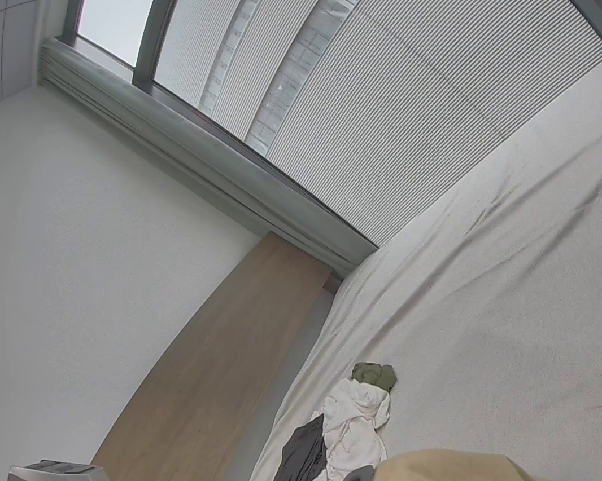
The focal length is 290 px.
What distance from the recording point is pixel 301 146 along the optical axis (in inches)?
56.02

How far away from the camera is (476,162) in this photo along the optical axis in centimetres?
105.7

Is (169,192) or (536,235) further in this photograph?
(169,192)

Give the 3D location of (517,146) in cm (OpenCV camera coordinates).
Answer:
(60.8, -31.7, 72.2)

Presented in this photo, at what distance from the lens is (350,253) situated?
144.8 cm

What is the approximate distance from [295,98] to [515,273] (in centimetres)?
122.0

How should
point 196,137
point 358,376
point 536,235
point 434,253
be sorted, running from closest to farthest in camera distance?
1. point 536,235
2. point 358,376
3. point 434,253
4. point 196,137

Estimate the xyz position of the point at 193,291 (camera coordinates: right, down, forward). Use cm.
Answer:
(-47.6, 20.6, 128.0)

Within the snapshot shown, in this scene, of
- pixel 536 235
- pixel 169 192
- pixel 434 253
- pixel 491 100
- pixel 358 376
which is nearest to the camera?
pixel 536 235

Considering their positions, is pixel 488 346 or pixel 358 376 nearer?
pixel 488 346

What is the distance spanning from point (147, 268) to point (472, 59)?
1.519m

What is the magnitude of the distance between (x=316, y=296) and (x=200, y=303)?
53.8 cm

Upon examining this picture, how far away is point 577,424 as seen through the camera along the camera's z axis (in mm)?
146

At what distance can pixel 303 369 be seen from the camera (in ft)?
3.492

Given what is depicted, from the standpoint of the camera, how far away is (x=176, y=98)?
1594mm

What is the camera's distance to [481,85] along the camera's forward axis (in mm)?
932

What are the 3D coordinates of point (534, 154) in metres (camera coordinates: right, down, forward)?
(0.549, -0.249, 0.583)

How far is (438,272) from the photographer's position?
614 millimetres

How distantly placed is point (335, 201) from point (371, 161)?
0.907 ft

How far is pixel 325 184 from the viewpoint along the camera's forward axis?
1.455m

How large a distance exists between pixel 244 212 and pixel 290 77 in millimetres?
684

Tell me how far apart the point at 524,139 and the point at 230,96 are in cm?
131.3
